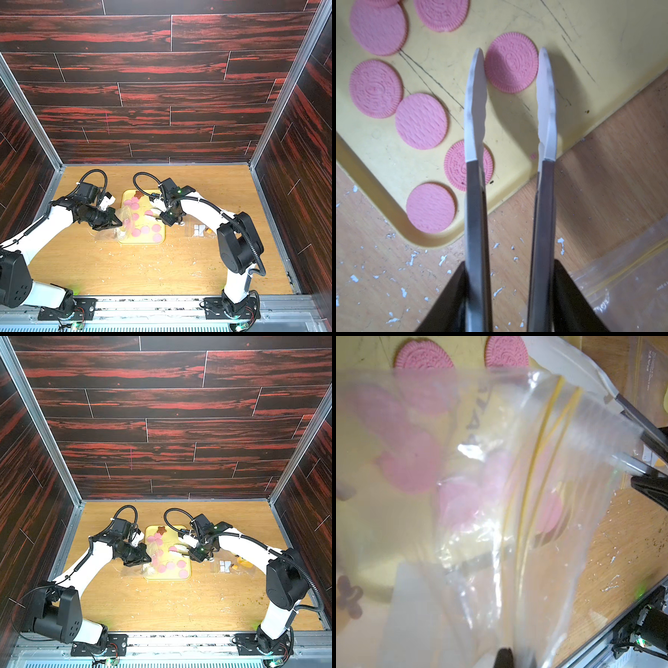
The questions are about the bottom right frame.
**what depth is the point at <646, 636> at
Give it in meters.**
0.458 meters

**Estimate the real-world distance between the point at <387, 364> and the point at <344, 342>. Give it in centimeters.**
2.2 centimeters

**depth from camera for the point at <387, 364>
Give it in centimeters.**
16.0 centimeters

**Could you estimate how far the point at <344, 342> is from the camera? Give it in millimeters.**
146 millimeters

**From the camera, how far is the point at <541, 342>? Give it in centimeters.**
21.2 centimeters

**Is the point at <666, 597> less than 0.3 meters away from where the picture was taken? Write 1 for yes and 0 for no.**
0

